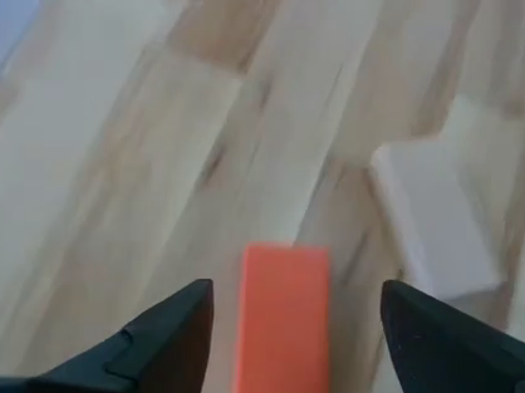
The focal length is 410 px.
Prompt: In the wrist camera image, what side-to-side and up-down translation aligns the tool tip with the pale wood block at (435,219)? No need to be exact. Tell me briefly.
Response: Just 54 mm to the right and 6 mm up.

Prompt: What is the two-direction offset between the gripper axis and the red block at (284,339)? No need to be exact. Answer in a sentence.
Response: To center the red block at (284,339) on the tool axis, the gripper moves 5 mm to the left and 22 mm down.

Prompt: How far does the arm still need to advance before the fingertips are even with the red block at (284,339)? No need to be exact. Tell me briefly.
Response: About 14 mm, forward only.

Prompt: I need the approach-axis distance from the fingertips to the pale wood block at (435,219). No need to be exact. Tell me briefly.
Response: 52 mm from the fingertips.

